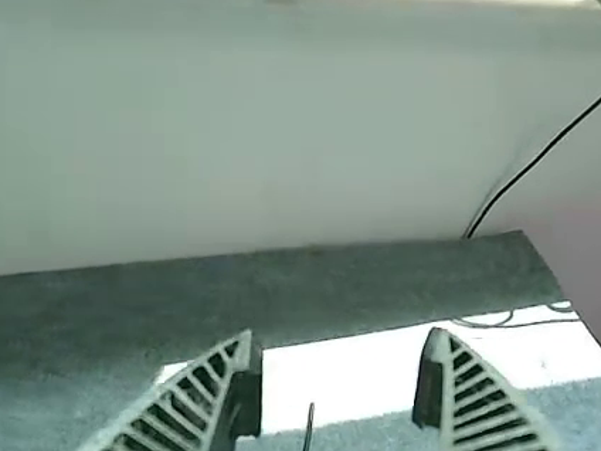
In this photo, of the pale wall seen at (274, 125) and the surface at (591, 177), the more distant one is the surface at (591, 177).
In this photo, of the surface at (2, 92) and the surface at (369, 136), the more distant one is the surface at (369, 136).
In this photo, of the surface at (139, 316) and the surface at (576, 277), the more distant one is the surface at (576, 277).
In this photo, of the surface at (24, 231) and the surface at (598, 203), the more distant one is the surface at (598, 203).
